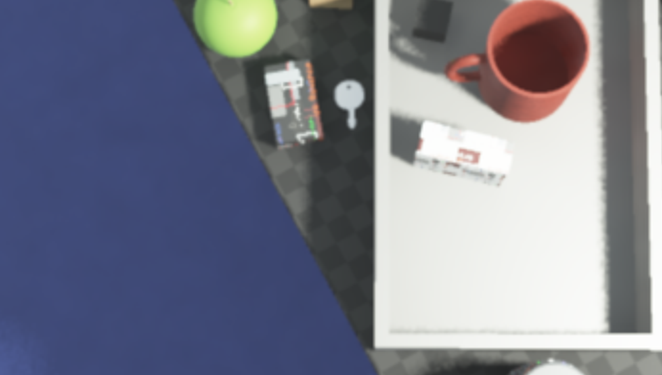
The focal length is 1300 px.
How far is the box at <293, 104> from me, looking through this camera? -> roughly 1.25 meters
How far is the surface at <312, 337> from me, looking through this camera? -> roughly 1.90 meters
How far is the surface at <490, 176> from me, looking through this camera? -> roughly 1.21 meters
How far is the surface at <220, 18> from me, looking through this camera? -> roughly 1.22 meters
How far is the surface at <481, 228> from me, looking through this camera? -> roughly 1.25 meters
